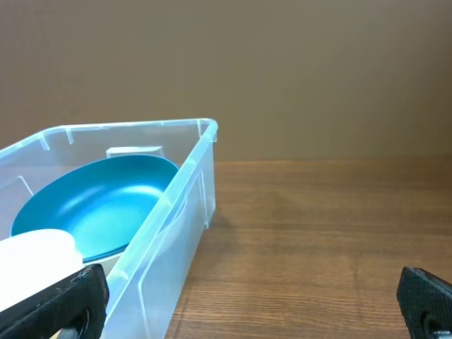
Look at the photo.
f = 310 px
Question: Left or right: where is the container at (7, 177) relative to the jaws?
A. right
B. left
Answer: B

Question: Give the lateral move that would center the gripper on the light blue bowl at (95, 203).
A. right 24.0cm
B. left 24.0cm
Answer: B

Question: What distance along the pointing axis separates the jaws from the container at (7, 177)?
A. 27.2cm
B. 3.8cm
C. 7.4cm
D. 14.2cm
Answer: A

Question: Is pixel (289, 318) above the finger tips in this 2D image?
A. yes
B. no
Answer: B

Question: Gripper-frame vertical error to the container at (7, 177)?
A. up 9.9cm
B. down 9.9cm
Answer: B

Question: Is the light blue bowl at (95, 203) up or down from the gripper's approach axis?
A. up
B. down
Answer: B

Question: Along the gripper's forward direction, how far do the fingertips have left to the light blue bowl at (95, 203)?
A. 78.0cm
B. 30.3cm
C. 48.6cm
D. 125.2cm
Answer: B

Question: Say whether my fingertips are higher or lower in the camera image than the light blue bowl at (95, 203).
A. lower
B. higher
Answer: A

